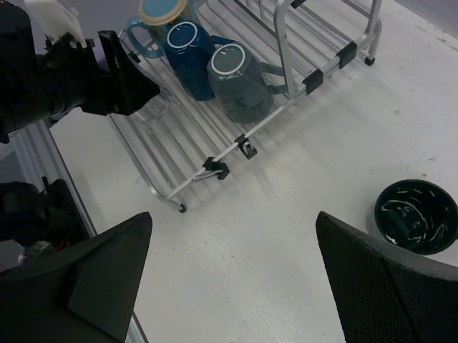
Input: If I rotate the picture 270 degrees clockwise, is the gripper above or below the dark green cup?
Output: below
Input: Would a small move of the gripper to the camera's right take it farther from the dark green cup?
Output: no
